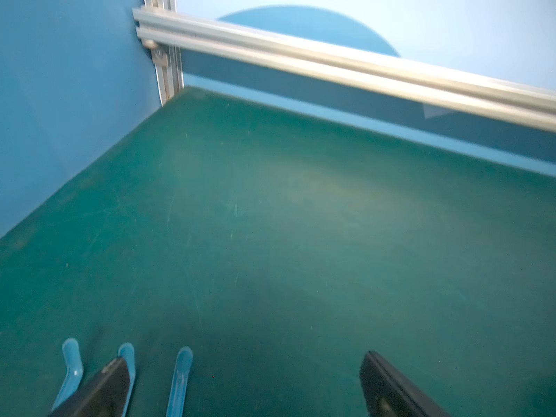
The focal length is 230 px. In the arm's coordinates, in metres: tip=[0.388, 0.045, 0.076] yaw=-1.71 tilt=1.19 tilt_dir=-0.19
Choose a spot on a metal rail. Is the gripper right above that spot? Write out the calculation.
Metal rail: at (489, 97)
Where the gripper would land: (232, 381)
Gap right in the picture ~ 0.309 m
Gap up in the picture ~ 0.274 m
Picture right, in the arm's axes = (cos(yaw), sin(yaw)) = (cos(-1.71), sin(-1.71)) = (-0.139, -0.990)
Picture up, in the arm's axes = (-sin(yaw), cos(yaw)) = (0.990, -0.139)
Move = gap right * picture right + gap up * picture up = 0.309 * (-0.139, -0.990) + 0.274 * (0.990, -0.139) = (0.228, -0.344) m
New position = tip + move = (0.388, 0.045) + (0.228, -0.344) = (0.616, -0.299) m
Distance to move = sqrt(0.228**2 + (-0.344)**2) = 0.413 m
Lined up (within 0.02 m)? 0.413 >= 0.02, so no
